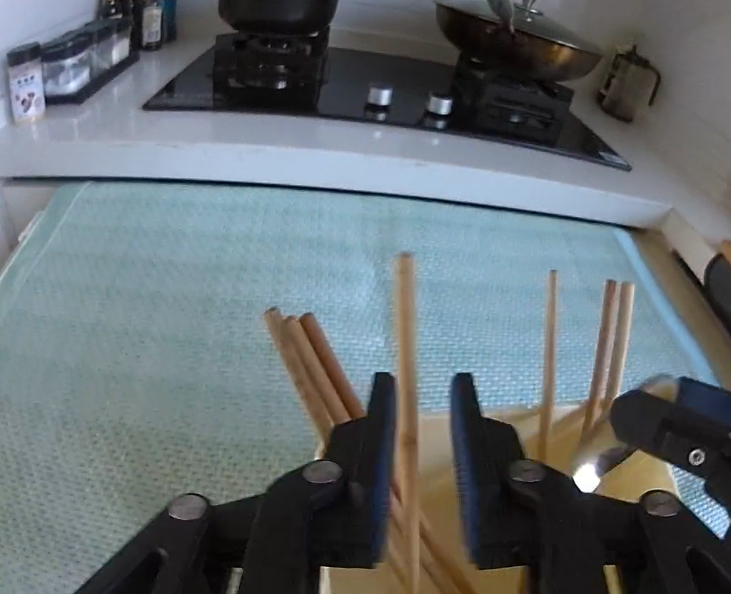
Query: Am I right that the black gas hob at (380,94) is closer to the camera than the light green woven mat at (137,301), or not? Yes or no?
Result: no
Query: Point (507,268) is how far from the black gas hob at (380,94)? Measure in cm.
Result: 30.6
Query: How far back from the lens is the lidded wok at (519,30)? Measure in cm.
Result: 52.9
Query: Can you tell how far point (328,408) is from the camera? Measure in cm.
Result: 15.6
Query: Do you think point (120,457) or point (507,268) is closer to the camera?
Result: point (120,457)
